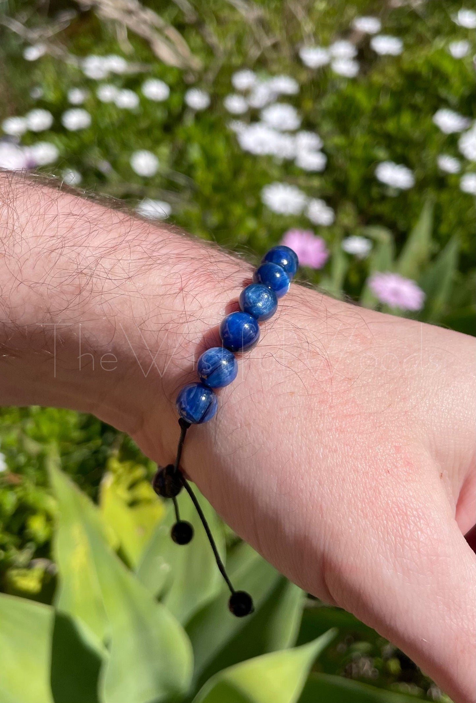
Query: Tell me how long the beaded bracelet is, end to end. Use inches.
Result: roughly 3.1 in
Query: To pick up the blue kyanite bead near (217, 367), how wide is it across? Use inches.
Result: roughly 0.4 in
Query: Between the beaded bracelet near (220, 377) and the blue kyanite bead near (217, 367), how far is it? Use inches.
Result: roughly 0.1 in
